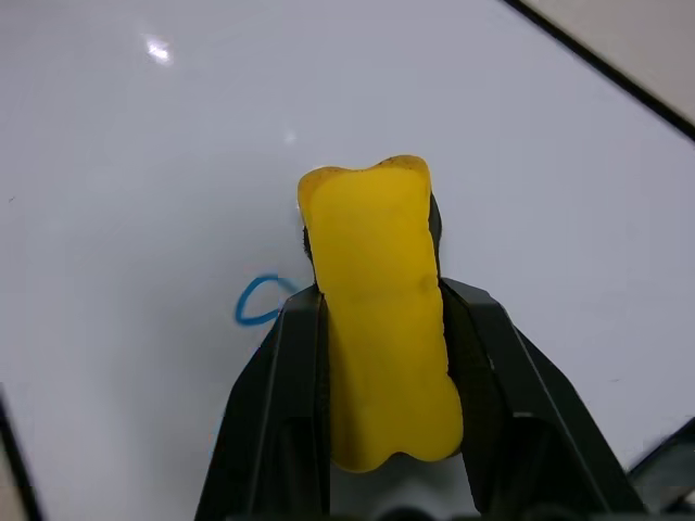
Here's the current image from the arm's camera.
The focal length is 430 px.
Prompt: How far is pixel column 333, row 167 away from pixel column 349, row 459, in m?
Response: 0.06 m

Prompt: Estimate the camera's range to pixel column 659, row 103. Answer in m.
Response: 0.12 m

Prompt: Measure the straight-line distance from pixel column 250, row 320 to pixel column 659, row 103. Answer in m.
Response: 0.13 m

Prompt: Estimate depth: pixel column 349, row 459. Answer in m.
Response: 0.08 m

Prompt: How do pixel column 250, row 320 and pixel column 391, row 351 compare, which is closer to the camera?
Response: Pixel column 391, row 351

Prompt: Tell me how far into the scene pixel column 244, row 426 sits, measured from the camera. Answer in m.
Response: 0.06 m

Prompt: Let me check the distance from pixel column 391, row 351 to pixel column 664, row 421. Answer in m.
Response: 0.07 m

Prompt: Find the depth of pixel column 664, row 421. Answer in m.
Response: 0.10 m

